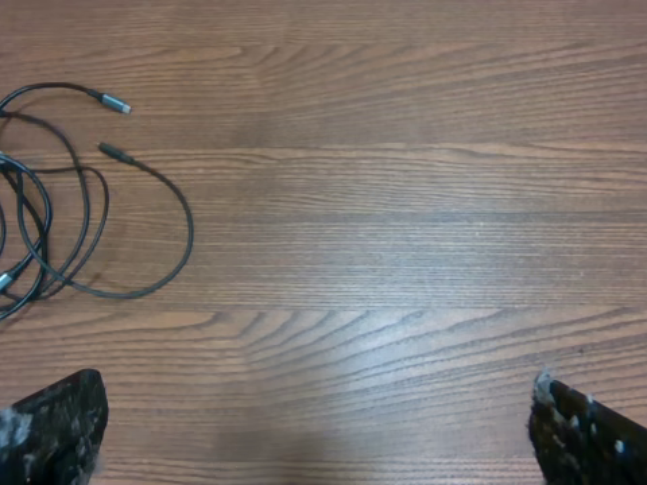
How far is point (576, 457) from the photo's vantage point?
8.0 centimetres

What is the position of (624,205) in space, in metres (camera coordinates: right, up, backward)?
(0.285, 0.035, -0.411)

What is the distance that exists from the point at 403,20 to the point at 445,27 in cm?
4.6

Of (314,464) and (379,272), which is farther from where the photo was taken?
(379,272)

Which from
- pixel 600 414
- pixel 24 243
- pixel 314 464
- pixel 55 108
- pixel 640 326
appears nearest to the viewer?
pixel 600 414

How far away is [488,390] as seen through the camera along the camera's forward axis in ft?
1.203

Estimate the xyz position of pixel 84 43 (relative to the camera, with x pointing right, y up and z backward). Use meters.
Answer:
(-0.261, 0.217, -0.475)

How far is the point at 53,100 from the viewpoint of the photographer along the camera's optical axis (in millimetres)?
456

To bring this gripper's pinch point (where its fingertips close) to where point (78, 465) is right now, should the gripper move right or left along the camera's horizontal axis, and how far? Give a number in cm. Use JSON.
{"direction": "left", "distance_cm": 4.8}

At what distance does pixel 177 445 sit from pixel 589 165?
45.5cm

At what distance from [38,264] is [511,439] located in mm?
445

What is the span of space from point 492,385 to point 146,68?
462 millimetres

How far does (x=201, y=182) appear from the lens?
425 millimetres

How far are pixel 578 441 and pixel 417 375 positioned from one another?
1.000 feet

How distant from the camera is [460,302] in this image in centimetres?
38.8

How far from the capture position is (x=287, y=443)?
0.358m

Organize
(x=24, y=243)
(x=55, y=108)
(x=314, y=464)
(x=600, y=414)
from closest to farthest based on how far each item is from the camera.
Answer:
(x=600, y=414) < (x=314, y=464) < (x=24, y=243) < (x=55, y=108)

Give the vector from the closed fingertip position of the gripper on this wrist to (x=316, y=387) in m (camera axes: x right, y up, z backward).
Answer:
(-0.006, -0.089, -0.275)

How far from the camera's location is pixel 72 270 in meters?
0.403

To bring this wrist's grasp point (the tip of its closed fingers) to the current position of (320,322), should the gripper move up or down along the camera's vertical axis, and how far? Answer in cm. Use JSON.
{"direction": "down", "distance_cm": 3.7}

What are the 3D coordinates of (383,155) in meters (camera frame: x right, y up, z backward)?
(0.059, 0.085, -0.429)

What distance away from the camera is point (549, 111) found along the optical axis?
440 millimetres

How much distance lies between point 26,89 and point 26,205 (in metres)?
0.120

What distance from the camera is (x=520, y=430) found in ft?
1.172

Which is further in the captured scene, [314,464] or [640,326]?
[640,326]

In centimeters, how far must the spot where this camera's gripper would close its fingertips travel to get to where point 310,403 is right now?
29.0

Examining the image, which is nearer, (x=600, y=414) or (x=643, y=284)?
(x=600, y=414)
